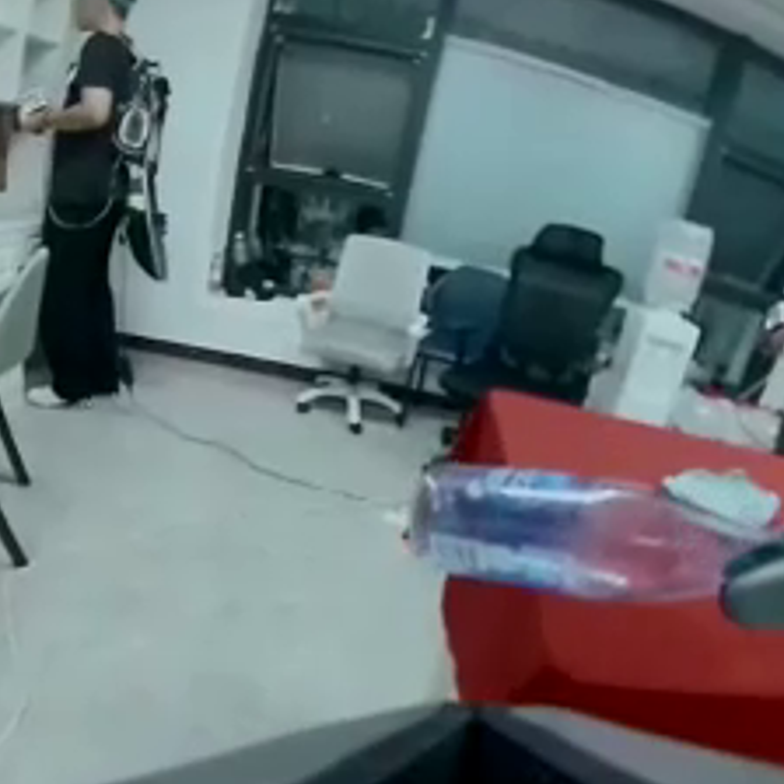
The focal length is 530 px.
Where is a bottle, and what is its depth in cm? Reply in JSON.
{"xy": [523, 526], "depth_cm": 26.9}
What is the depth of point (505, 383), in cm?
221.1
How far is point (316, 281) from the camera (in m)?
2.792
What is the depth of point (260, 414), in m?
2.354
